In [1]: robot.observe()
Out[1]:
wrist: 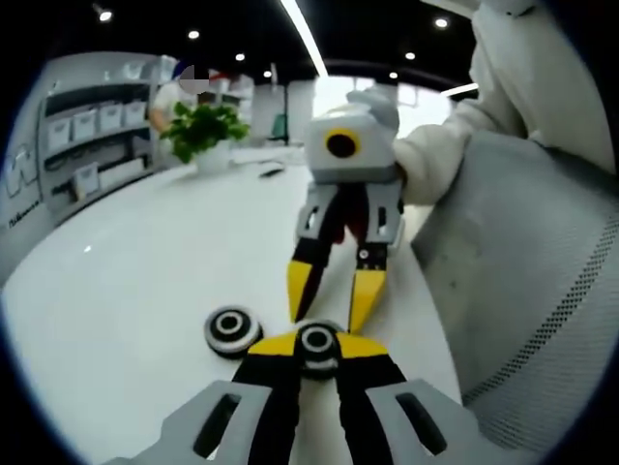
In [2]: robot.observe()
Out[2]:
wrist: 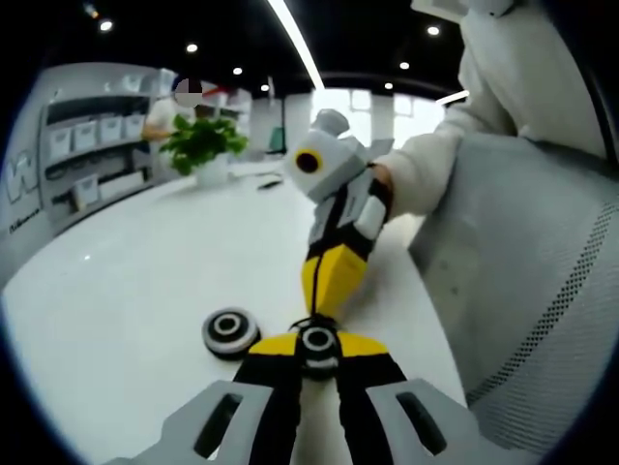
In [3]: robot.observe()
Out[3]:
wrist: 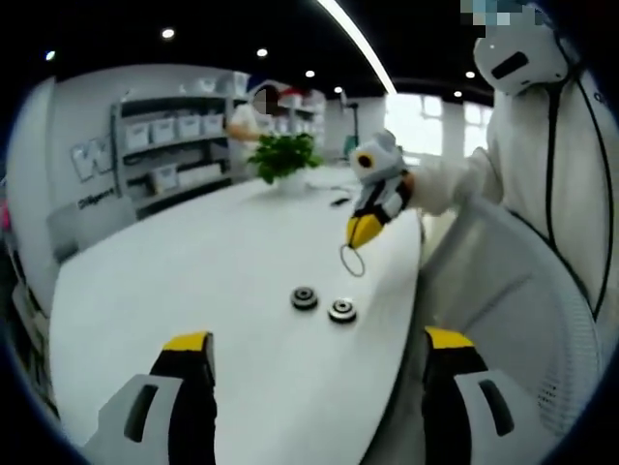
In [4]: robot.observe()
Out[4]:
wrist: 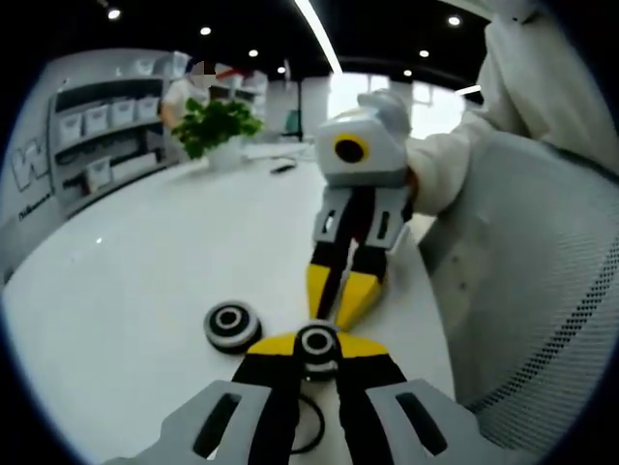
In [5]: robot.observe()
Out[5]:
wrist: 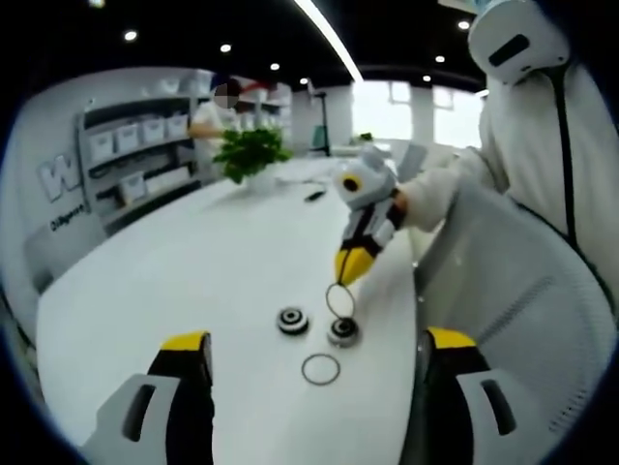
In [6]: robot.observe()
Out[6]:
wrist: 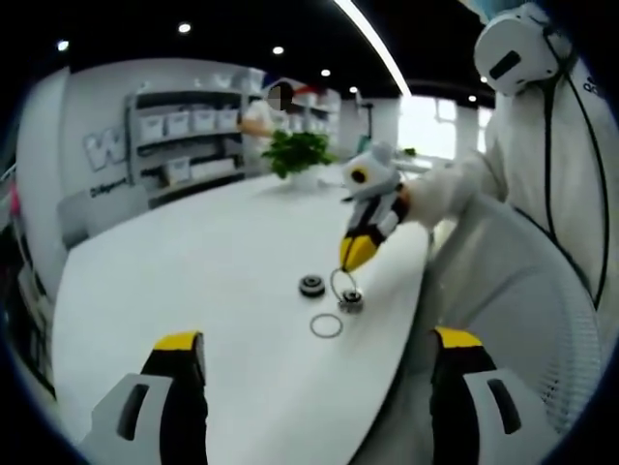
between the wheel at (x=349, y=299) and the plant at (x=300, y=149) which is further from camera the plant
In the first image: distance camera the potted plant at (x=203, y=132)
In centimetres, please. approx. 57.6 cm
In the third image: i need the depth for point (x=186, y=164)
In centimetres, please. approx. 234.4 cm
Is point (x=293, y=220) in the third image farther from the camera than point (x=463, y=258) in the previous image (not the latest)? yes
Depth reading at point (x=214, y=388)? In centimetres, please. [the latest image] approx. 16.5 cm
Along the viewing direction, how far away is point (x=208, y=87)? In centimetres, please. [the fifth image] approx. 200.4 cm
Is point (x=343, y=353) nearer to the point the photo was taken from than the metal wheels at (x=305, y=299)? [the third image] yes
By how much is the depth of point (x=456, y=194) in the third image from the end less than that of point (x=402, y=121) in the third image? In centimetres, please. 391.8 cm
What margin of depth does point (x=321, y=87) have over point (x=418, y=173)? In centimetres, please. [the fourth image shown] approx. 388.3 cm
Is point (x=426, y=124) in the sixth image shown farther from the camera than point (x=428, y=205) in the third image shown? yes
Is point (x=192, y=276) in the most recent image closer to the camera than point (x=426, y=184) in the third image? no
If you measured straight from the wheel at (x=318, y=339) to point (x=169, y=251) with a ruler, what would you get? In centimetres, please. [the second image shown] approx. 26.5 cm
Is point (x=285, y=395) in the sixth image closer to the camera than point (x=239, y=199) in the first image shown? yes
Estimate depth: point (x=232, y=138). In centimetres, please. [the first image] approx. 67.3 cm
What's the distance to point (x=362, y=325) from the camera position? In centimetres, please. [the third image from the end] approx. 15.0 cm
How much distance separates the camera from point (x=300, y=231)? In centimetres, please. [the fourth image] approx. 28.6 cm
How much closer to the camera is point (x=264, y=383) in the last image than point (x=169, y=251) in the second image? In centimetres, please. 7.4 cm
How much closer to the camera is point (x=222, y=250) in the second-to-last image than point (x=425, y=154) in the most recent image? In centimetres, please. 370.9 cm
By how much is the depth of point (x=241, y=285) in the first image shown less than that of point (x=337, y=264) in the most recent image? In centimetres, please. 21.6 cm
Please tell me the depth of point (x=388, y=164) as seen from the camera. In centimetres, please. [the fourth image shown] approx. 14.7 cm
